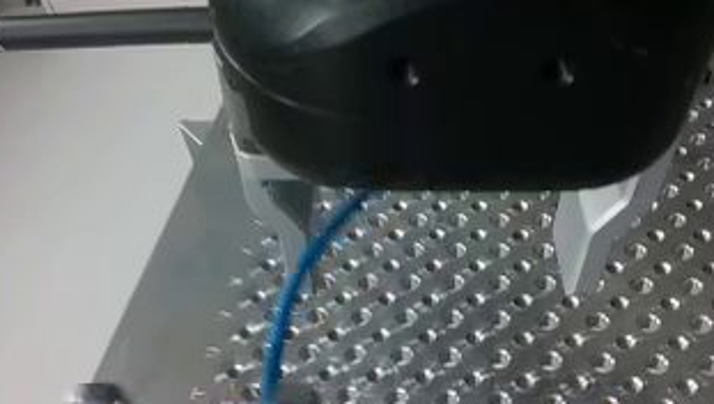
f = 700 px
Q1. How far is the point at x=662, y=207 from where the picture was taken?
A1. The camera sees the point at x=662, y=207 at a depth of 328 millimetres.

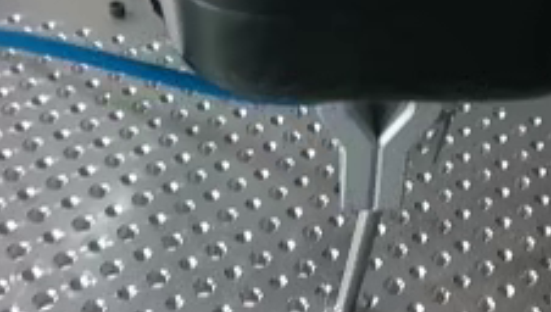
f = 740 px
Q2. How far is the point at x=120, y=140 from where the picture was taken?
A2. The camera sees the point at x=120, y=140 at a depth of 373 millimetres.

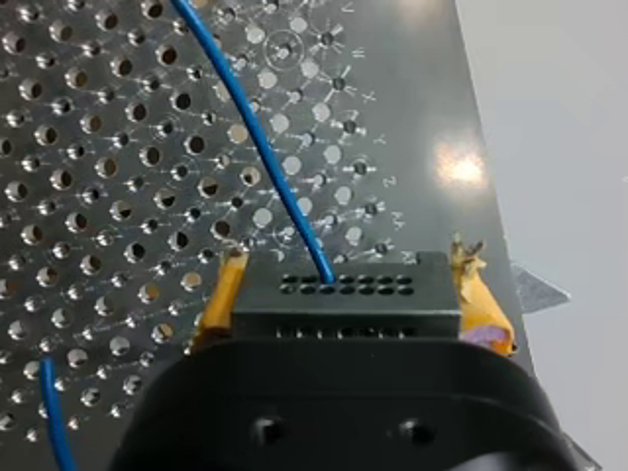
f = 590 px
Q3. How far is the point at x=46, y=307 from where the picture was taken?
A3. The camera sees the point at x=46, y=307 at a depth of 297 millimetres.

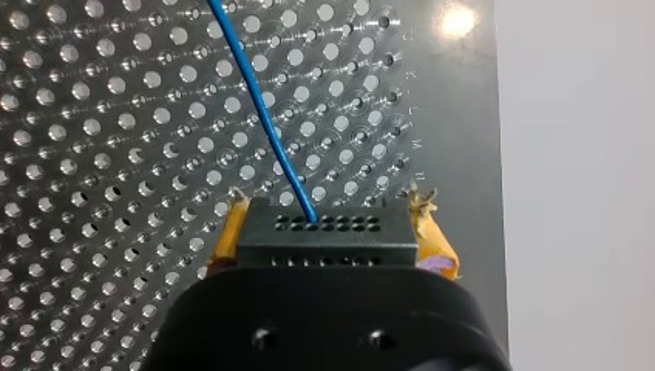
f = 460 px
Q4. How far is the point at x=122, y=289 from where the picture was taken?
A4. The camera sees the point at x=122, y=289 at a depth of 328 millimetres.

